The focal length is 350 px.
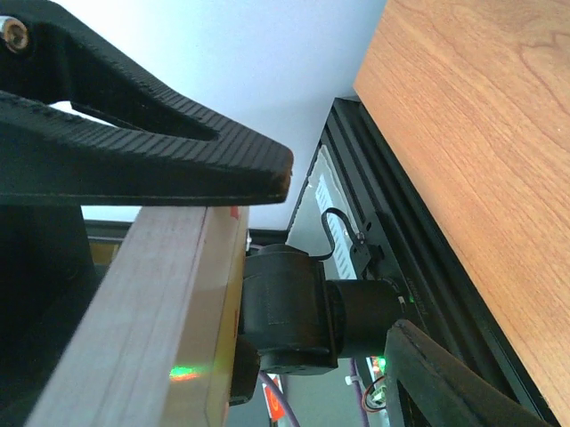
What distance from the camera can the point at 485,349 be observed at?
0.23 metres

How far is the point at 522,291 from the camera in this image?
7.52 inches

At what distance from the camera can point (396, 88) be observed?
326 millimetres

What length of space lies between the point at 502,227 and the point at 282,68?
1.098 ft

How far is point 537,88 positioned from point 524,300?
0.12m

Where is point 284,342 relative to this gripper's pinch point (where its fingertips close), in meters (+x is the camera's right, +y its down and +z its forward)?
(-0.002, 0.048, 0.124)

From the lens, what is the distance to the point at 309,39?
421mm

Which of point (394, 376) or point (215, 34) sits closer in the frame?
point (394, 376)

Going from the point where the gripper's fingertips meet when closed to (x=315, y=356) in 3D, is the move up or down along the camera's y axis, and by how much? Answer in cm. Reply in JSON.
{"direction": "down", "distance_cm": 6.3}

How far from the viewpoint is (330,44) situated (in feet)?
1.40

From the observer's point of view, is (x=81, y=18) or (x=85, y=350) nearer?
(x=85, y=350)

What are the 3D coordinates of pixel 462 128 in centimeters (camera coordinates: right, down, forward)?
(12.4, -5.9, 24.3)

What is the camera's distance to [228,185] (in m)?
0.06

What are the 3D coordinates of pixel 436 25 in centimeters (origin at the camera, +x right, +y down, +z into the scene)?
(12.1, -15.1, 27.7)

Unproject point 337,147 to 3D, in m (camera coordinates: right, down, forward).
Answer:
(0.069, -0.087, 0.461)

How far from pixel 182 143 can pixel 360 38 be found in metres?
0.43

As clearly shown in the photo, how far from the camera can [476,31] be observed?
0.777ft

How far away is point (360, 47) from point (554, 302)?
0.36 m

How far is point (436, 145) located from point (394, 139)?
62 mm

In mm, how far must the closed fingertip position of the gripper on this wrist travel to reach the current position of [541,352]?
161

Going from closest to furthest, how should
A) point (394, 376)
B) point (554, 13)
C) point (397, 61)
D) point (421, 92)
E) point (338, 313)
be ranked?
1. point (394, 376)
2. point (554, 13)
3. point (338, 313)
4. point (421, 92)
5. point (397, 61)

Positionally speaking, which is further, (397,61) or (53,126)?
(397,61)

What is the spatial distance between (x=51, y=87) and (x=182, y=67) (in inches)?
15.36

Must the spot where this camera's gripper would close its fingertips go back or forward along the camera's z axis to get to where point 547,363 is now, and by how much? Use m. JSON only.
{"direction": "forward", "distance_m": 0.080}

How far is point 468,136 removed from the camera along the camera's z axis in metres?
0.24

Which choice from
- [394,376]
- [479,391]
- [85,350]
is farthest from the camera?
[394,376]

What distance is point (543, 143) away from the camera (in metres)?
0.19
